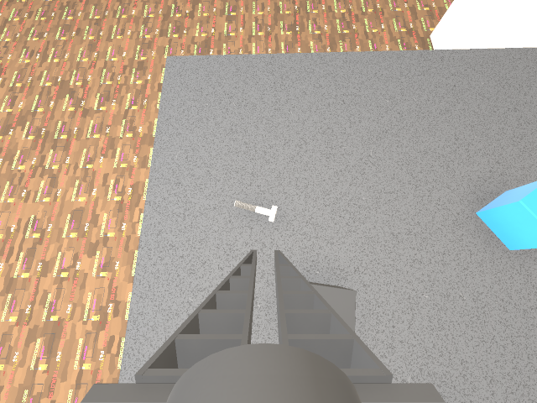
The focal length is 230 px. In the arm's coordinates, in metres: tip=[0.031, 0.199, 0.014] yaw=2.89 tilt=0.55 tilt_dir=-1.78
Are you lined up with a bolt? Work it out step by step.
Bolt: pixel (258, 209)
Spot straight below the gripper: (268, 260)
Offset right in the picture ≈ -0.011 m
Offset up in the picture ≈ 0.058 m
Picture right, in the arm's axes = (cos(yaw), sin(yaw)) = (cos(2.89), sin(2.89)) = (-0.969, 0.249)
Picture up, in the arm's axes = (-sin(yaw), cos(yaw)) = (-0.249, -0.969)
Move = offset right × picture right + offset up × picture up = -0.011 × (-0.969, 0.249) + 0.058 × (-0.249, -0.969) = (-0.004, -0.059) m
Goal = tip + move = (0.031, 0.199) + (-0.004, -0.059) = (0.027, 0.140) m
Distance to move = √((-0.004)² + (-0.059)²) = 0.059 m
Lined up (within 0.02 m)? 0.059 ≥ 0.02, so no
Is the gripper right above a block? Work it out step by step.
Block: pixel (513, 217)
Spot straight below the gripper: (268, 260)
Offset right in the picture ≈ 0.258 m
Offset up in the picture ≈ 0.045 m
Picture right, in the arm's axes = (cos(yaw), sin(yaw)) = (cos(2.89), sin(2.89)) = (-0.969, 0.249)
Picture up, in the arm's axes = (-sin(yaw), cos(yaw)) = (-0.249, -0.969)
Move = offset right × picture right + offset up × picture up = 0.258 × (-0.969, 0.249) + 0.045 × (-0.249, -0.969) = (-0.261, 0.021) m
Goal = tip + move = (0.031, 0.199) + (-0.261, 0.021) = (-0.230, 0.220) m
Distance to move = √((-0.261)² + 0.021²) = 0.262 m
Lined up (within 0.02 m)? 0.262 ≥ 0.02, so no
